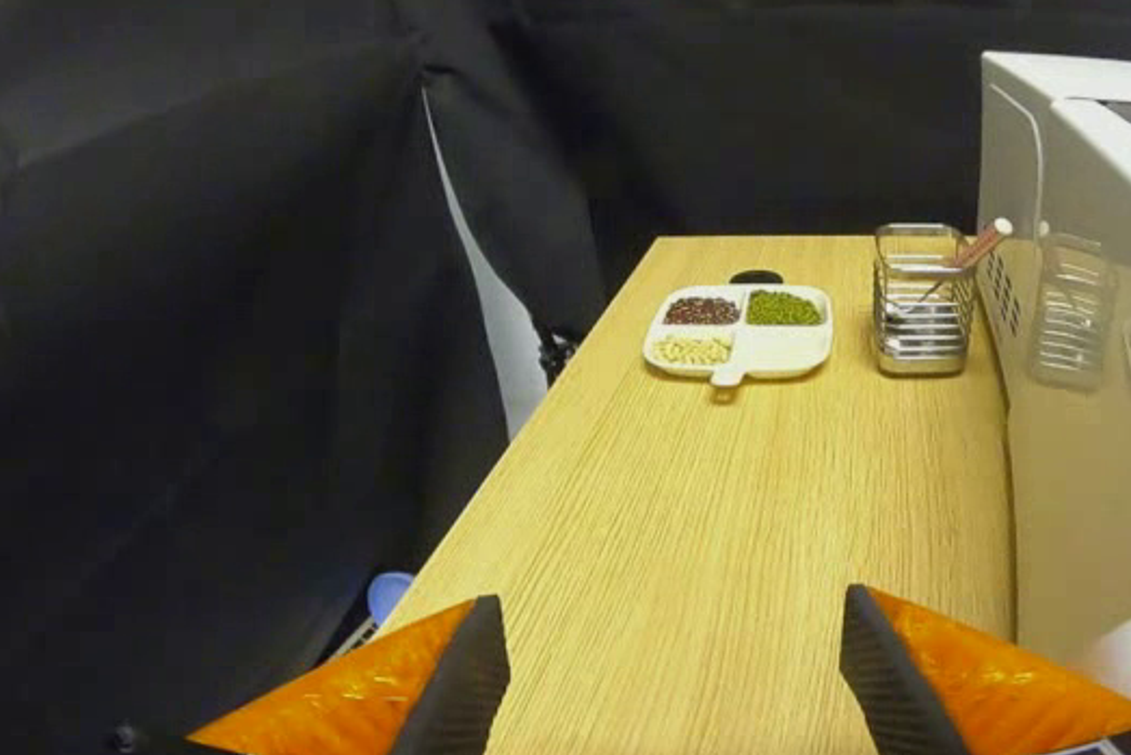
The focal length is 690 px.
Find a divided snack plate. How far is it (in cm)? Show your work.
Position in the image: (770, 349)
Opposite edges: (647, 335), (831, 335)
Apparent span = 831 - 647 = 184 px
Actual span ≈ 16.3 cm
Depth = focal length · actual span / apparent span = 690 · 16.3 / 184 = 61.1 cm
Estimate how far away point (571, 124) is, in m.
0.962
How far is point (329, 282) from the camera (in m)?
0.780
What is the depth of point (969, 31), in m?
0.691
